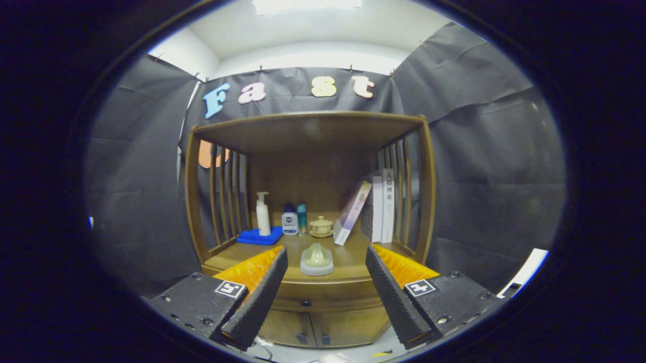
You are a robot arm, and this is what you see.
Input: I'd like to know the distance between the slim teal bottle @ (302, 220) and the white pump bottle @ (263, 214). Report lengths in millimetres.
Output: 149 mm
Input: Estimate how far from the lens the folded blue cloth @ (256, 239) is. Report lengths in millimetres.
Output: 474 mm
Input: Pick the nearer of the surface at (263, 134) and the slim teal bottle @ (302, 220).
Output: The surface at (263, 134)
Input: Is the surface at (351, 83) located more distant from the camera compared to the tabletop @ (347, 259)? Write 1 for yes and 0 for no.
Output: 1
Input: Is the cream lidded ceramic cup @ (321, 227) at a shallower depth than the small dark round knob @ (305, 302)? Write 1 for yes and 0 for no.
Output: 0
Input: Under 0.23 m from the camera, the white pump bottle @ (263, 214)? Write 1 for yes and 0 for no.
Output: 0
